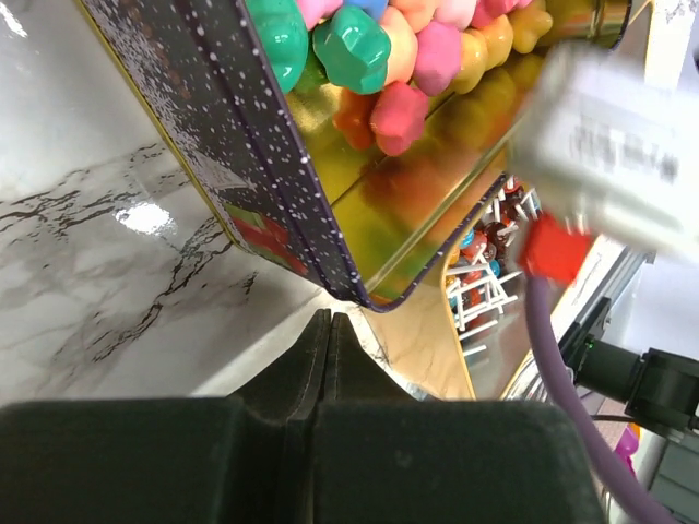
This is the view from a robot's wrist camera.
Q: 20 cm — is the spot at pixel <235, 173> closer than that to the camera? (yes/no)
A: yes
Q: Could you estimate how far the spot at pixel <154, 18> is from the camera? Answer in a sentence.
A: Along the camera's viewing axis, the spot at pixel <154, 18> is 6.9 cm out.
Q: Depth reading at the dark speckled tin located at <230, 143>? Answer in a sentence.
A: In this image, the depth of the dark speckled tin located at <230, 143> is roughly 8.3 cm.
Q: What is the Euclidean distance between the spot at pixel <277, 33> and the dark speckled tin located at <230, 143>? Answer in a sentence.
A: The segment joining the spot at pixel <277, 33> and the dark speckled tin located at <230, 143> has a length of 3.3 cm.
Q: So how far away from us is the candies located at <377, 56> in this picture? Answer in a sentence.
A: From the viewpoint of this photo, the candies located at <377, 56> are 11.0 cm away.
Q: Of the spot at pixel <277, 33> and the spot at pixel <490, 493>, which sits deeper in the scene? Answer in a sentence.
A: Comparing the spot at pixel <490, 493> and the spot at pixel <277, 33>, the more distant object is the spot at pixel <277, 33>.
